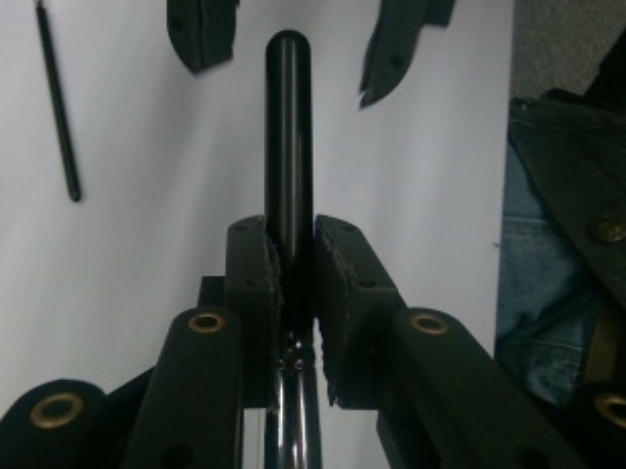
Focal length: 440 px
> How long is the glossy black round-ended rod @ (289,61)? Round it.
0.06 m
